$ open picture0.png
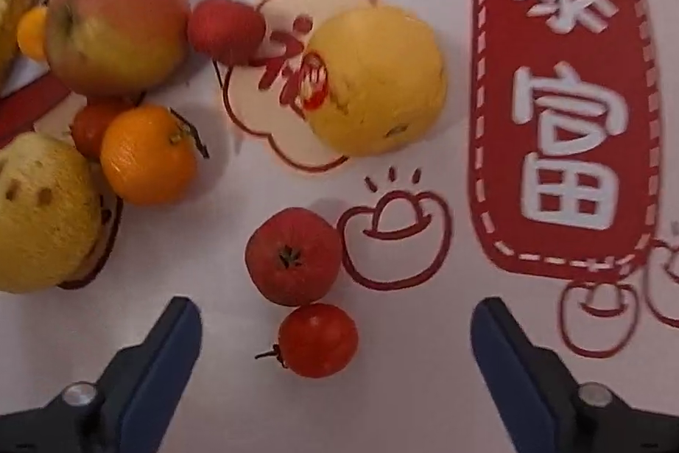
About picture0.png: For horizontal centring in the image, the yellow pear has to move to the right.
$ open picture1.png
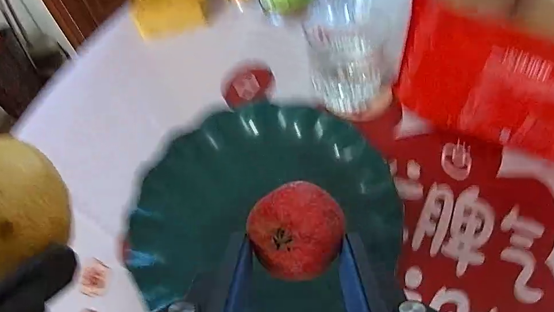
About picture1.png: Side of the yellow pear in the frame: left.
